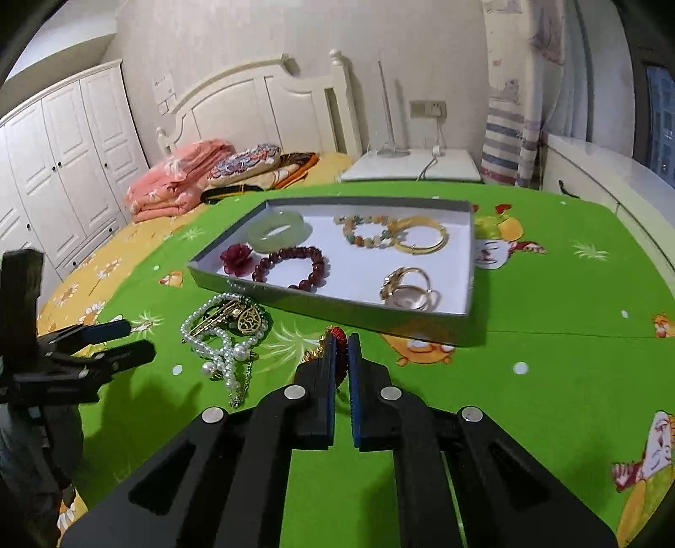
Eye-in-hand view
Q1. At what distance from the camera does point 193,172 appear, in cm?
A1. roughly 115.8 centimetres

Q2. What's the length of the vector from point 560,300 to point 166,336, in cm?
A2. roughly 39.0 centimetres

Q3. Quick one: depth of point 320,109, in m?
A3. roughly 1.109 metres

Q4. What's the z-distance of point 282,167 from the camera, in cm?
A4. roughly 107.5 centimetres

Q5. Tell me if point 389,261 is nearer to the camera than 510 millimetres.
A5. yes

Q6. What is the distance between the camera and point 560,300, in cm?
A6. roughly 16.7 centimetres

